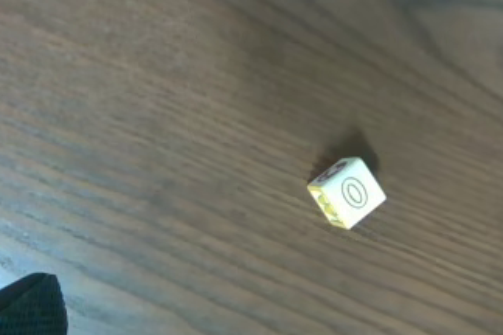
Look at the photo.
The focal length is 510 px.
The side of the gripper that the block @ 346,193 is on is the right.
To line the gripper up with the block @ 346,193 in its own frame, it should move 1.3 inches right and 3.6 inches down.
